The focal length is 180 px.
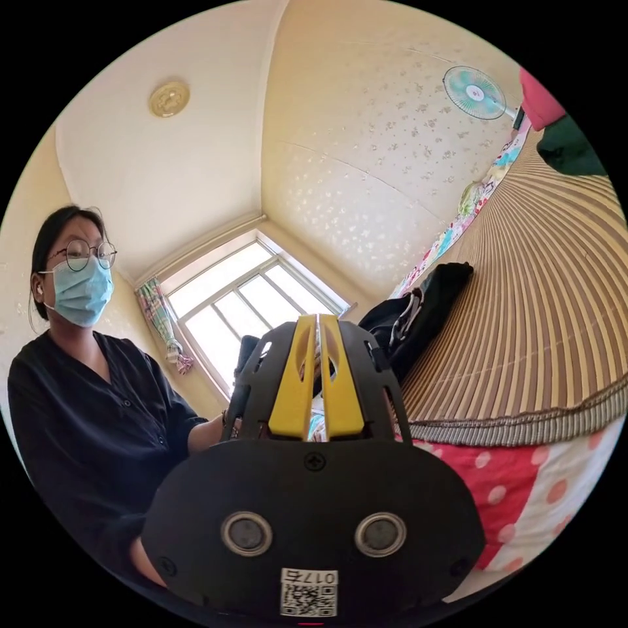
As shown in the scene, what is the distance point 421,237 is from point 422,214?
24.8 cm

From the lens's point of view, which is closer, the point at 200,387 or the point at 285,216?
the point at 200,387

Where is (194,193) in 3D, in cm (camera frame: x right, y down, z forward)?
(-171.6, -184.3, 191.5)

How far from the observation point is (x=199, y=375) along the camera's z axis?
78.64 inches

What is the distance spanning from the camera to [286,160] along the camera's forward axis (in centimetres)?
194.7

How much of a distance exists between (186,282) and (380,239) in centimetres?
292.3

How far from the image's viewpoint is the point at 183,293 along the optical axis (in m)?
2.420

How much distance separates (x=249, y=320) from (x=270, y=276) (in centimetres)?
83.9

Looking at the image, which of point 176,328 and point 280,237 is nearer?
point 176,328

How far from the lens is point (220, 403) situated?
192.0 cm

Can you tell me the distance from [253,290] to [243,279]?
0.822ft

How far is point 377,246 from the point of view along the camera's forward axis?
2081 mm

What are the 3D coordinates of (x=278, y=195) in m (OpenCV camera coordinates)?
(-0.578, -2.046, 2.510)

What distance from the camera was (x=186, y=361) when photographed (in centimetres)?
194.2

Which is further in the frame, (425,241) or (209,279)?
(209,279)

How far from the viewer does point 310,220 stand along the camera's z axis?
2.472 meters

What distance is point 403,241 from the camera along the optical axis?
180.4 centimetres

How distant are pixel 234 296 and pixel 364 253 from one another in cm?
197.9

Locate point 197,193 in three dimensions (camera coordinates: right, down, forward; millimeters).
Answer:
(-1682, -1866, 1945)

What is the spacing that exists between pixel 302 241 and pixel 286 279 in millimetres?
701

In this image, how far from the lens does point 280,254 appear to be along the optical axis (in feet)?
9.730
